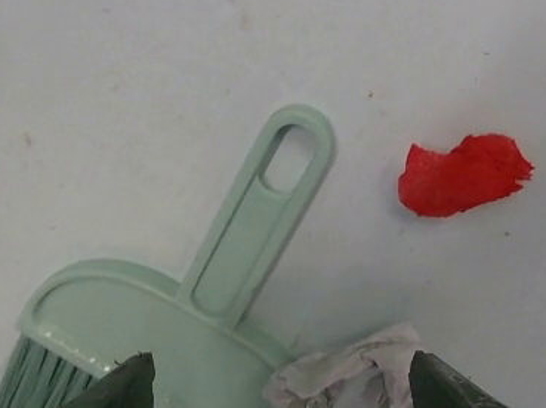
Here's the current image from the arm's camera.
camera-nearest of pixel (74,306) and the red scrap @ (465,176): the red scrap @ (465,176)
proximity winner the table @ (42,6) vs the brush @ (190,333): the table
proximity winner pixel (125,294) vs pixel (132,173): pixel (132,173)
3D distance between pixel (74,306) and the table @ (42,6): 130 millimeters
pixel (203,96) distance from lens: 181 millimeters
pixel (61,59) observed depth: 189 millimeters
the red scrap @ (465,176) → the brush @ (190,333) length: 133 millimeters
